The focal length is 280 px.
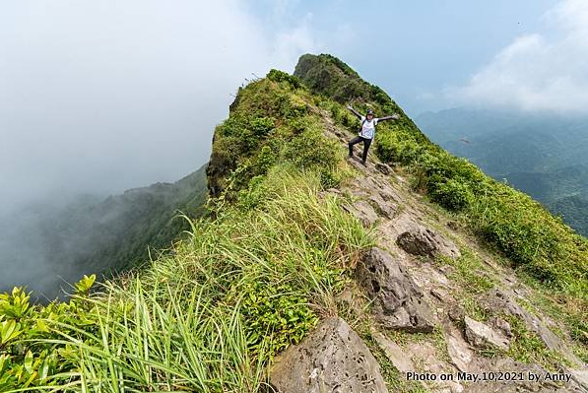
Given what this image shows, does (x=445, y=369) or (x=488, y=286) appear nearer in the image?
(x=445, y=369)

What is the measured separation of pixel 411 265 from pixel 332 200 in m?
2.04

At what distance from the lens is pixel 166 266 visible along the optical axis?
15.2 ft

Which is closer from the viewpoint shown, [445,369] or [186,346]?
[186,346]

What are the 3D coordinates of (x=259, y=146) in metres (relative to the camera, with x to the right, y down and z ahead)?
(-1.54, -2.24, 12.66)

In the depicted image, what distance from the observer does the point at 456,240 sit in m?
8.21

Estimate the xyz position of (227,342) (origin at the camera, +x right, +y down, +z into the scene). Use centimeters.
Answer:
(-73, 157, 308)

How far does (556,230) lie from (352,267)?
35.6 ft

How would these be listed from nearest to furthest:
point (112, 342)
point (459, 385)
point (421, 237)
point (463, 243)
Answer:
point (112, 342) → point (459, 385) → point (421, 237) → point (463, 243)

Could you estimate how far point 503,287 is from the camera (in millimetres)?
6419

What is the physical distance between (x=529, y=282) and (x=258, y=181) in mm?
8057

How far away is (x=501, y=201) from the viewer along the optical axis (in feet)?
35.1

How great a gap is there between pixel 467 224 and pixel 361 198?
15.0ft

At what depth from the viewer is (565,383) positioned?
143 inches

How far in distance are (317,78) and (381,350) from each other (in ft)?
135

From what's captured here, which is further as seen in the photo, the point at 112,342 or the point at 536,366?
the point at 536,366

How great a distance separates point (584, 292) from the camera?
7.39m

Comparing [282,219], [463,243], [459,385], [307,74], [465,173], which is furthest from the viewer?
[307,74]

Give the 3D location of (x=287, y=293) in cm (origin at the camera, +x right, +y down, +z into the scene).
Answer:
(-9, 122, 360)

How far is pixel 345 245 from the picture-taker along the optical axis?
464 centimetres

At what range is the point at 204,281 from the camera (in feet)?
13.8

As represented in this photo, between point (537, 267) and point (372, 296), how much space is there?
683 cm

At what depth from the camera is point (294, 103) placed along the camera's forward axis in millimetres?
14614
